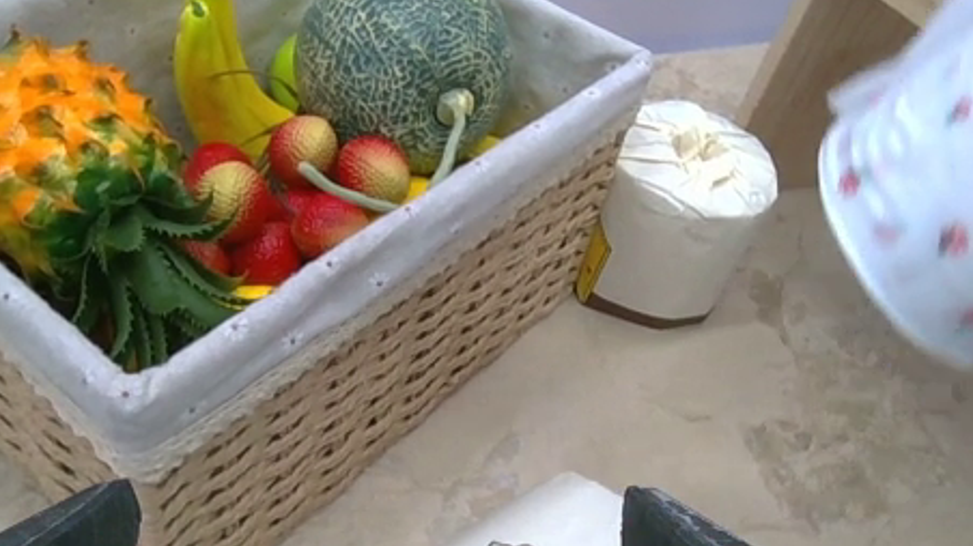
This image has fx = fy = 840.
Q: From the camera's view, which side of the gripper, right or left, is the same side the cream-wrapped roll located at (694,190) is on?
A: right
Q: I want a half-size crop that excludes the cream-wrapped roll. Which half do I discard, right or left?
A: right
